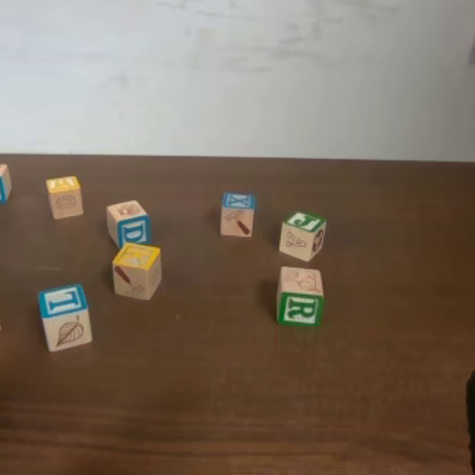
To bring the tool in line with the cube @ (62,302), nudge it left.
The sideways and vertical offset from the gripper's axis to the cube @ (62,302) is 3.7 inches left and 4.7 inches down.
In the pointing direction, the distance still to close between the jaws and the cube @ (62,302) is 7.8 inches.
